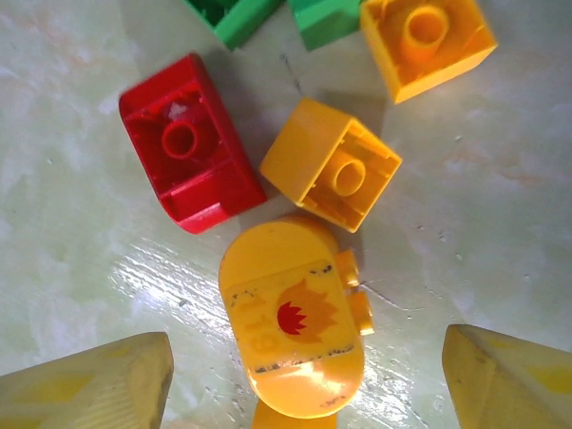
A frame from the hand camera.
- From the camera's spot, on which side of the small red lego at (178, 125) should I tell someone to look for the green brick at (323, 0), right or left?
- Right.
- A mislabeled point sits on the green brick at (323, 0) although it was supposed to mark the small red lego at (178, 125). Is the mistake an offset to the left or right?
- Right.
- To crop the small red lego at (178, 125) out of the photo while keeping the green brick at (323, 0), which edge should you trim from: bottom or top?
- Bottom.
